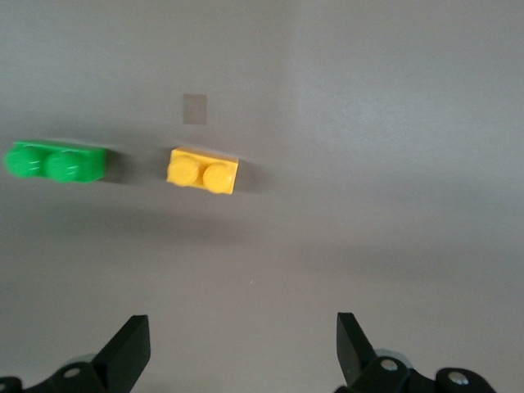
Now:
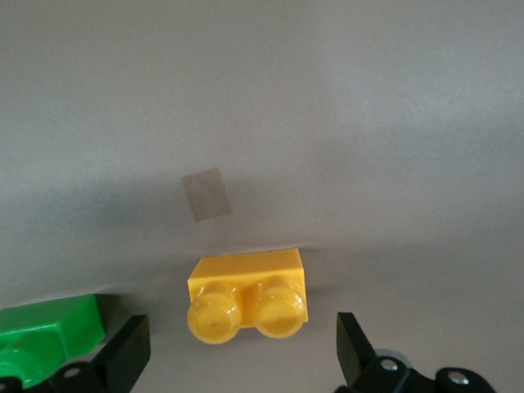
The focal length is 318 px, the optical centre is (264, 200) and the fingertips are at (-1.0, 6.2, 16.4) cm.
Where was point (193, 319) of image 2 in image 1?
[171, 166]
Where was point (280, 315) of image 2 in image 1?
[217, 176]
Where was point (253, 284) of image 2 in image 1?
[208, 163]
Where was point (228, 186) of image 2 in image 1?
[209, 108]
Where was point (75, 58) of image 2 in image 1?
out of view
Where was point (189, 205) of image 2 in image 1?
[182, 112]
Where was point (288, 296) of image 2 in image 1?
[225, 171]
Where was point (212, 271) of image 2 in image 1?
[187, 151]
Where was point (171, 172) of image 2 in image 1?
[177, 88]
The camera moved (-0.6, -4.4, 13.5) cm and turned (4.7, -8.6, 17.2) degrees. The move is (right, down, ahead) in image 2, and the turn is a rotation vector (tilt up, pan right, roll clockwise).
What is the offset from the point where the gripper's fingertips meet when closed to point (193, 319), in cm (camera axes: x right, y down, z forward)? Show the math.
In image 1: (171, 166)
Lens distortion: small
Corrected for the turn = (171, 166) rotated by (-4.7, 8.6, -17.2) degrees = (219, 214)
Disparity in y = 214 - 319 = -105 px
Pixels from centre = 214 - 200 = 14 px
Depth = (focal length * move down - pixels from centre * move ahead) / disparity = (318 * (-4.4) - 14 * 13.5) / (-105) = (-1399.2 - 189) / (-105) = -1588.2 / (-105) = 15.1 cm
Right of the camera = (x - centre x) * depth / focal length = (193 - 264) * 15.1 / 318 = -3.4 cm
Down from the camera = (y - centre y) * depth / focal length = (319 - 200) * 15.1 / 318 = 5.7 cm
From the fingertips = (right, down, depth) - fingertips = (-3.4, 5.7, 15.1) - (-1.0, 6.2, 16.4) = (-2.4, -0.5, -1.3) cm
Is that point where the fingertips would close? maybe
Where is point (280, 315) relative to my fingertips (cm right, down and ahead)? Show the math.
In image 1: (217, 176)
Lens distortion: small
Corrected for the turn = (217, 176) rotated by (-4.7, 8.6, -17.2) degrees = (263, 210)
Disparity in y = 210 - 315 = -105 px
Pixels from centre = 210 - 200 = 10 px
Depth = (focal length * move down - pixels from centre * move ahead) / disparity = (318 * (-4.4) - 10 * 13.5) / (-105) = (-1399.2 - 135) / (-105) = -1534.2 / (-105) = 14.6 cm
Right of the camera = (x - centre x) * depth / focal length = (280 - 264) * 14.6 / 318 = 0.7 cm
Down from the camera = (y - centre y) * depth / focal length = (315 - 200) * 14.6 / 318 = 5.3 cm
From the fingertips = (right, down, depth) - fingertips = (0.7, 5.3, 14.6) - (-1.0, 6.2, 16.4) = (1.7, -0.9, -1.8) cm
Is that point where the fingertips would close? yes
